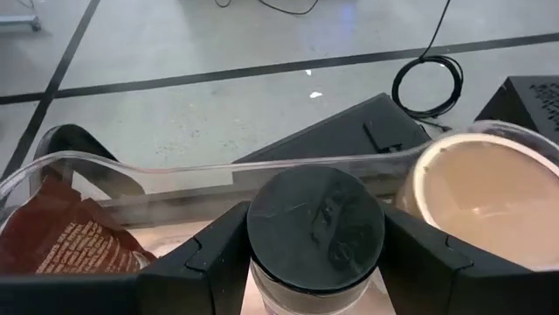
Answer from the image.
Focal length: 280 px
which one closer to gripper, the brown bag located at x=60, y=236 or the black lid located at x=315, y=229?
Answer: black lid
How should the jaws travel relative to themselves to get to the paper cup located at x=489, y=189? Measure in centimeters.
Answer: 6.4 to the right / 1.2 up / 0.6 back
